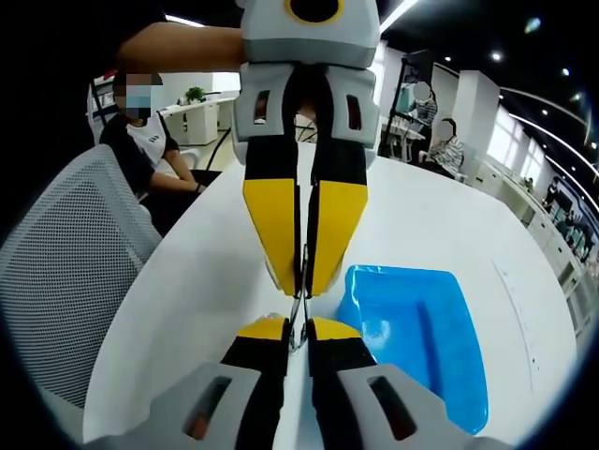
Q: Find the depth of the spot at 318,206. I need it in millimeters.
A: 77mm.
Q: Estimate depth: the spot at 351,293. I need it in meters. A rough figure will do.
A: 0.14m.
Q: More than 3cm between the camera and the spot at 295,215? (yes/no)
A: Yes.
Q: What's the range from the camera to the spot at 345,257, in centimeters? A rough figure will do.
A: 24cm.
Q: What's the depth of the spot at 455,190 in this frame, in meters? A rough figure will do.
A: 0.50m.
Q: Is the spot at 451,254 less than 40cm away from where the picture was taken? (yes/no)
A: Yes.
